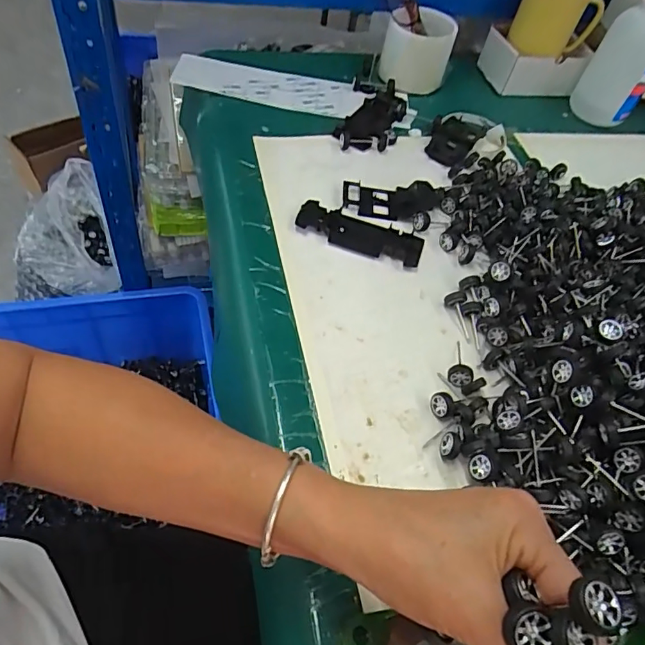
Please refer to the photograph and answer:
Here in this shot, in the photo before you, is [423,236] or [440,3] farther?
[440,3]

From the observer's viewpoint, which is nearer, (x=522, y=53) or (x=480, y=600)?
(x=480, y=600)

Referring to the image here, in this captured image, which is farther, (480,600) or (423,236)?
(423,236)

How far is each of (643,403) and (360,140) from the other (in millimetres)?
400

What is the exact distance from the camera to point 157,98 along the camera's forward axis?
993 millimetres

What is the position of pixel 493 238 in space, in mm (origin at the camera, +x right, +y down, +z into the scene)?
(171, -84, 518)

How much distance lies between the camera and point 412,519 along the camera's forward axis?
0.732 feet

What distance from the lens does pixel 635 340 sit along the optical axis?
0.407 m

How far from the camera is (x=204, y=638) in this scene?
0.504 meters

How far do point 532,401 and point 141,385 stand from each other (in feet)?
0.923

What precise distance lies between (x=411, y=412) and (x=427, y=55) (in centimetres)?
48.2

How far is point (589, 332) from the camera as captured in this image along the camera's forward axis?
0.397 metres

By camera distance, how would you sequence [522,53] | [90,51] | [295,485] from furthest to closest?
1. [522,53]
2. [90,51]
3. [295,485]

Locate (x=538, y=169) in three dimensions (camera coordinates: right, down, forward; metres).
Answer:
(0.251, -0.177, 0.603)

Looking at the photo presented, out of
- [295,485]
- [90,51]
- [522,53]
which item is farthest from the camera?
[522,53]

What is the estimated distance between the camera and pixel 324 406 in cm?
39.1

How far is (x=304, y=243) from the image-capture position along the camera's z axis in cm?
49.0

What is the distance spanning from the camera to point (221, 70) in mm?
689

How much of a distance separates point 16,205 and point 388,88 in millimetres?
1251

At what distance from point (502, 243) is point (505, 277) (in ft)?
0.216

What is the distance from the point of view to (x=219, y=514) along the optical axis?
0.254m

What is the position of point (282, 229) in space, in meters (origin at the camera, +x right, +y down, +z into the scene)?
(-0.039, -0.090, 0.497)

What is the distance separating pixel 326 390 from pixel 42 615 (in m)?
0.264
